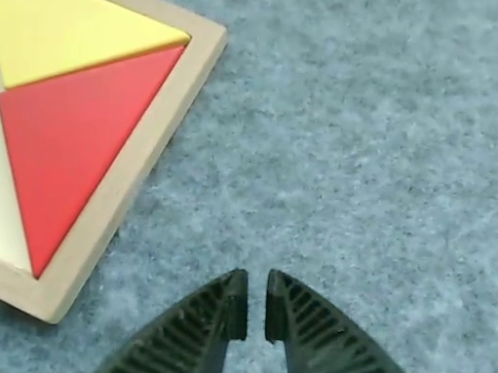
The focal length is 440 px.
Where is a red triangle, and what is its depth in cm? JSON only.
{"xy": [68, 123], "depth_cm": 15.2}
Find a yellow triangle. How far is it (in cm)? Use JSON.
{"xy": [54, 28], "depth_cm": 16.3}
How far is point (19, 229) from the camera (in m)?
0.148
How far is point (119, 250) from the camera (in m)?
0.150
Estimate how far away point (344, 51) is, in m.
0.179
